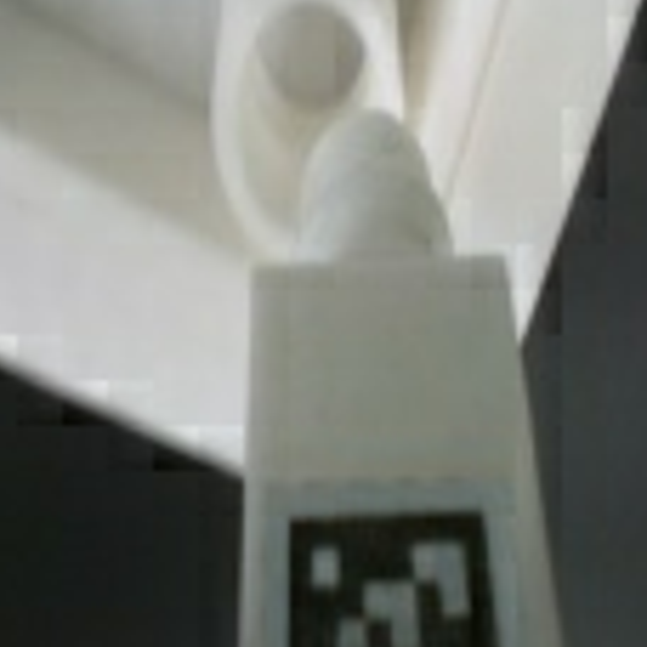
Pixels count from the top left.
**The point at (417, 14) and the point at (161, 621): which is further from the camera?
A: the point at (161, 621)
B: the point at (417, 14)**
A

**More than 10 centimeters between the camera and the point at (547, 286)?
A: Yes
B: No**
A

**What's nearer the camera in this picture, the point at (439, 59) or the point at (615, 570)?
A: the point at (439, 59)
B: the point at (615, 570)**
A

